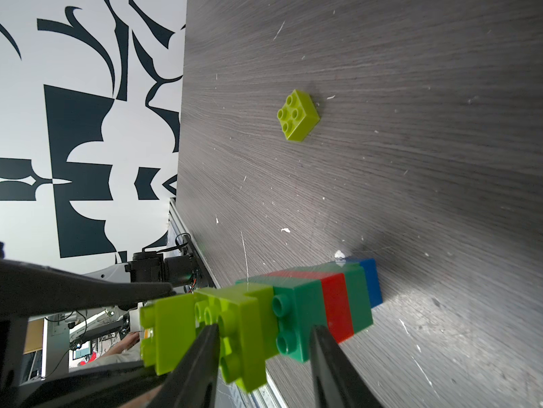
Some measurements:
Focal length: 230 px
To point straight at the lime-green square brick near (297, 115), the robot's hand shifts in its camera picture up.
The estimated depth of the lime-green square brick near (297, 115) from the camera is 21 cm.
